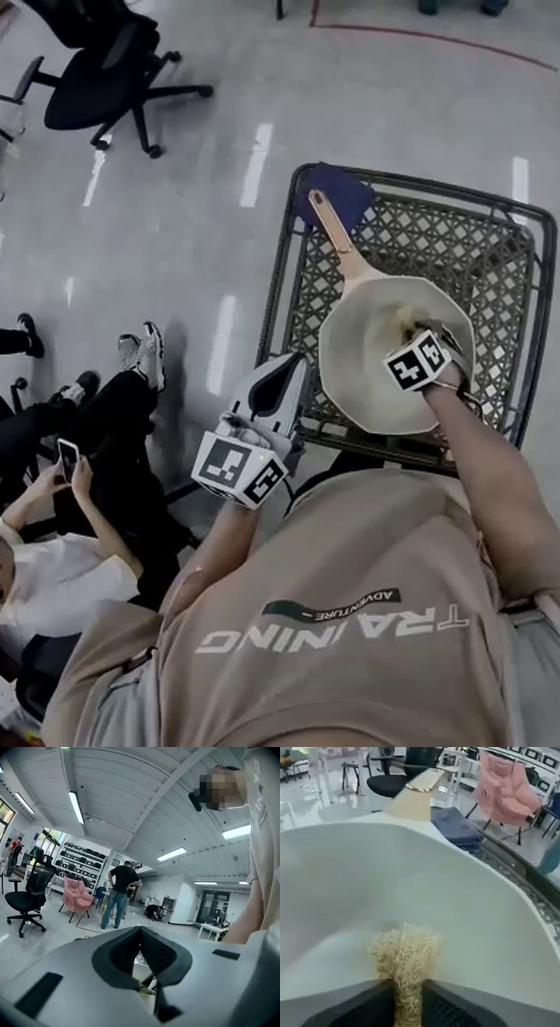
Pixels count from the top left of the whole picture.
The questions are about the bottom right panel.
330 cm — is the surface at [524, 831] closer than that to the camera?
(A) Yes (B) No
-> A
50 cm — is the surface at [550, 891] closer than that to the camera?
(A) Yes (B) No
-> A
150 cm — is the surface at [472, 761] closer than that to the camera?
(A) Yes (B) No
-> B
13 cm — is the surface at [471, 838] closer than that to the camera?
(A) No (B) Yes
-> A
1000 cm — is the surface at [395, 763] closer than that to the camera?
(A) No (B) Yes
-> B
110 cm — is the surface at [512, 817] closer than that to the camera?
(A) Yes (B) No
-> B
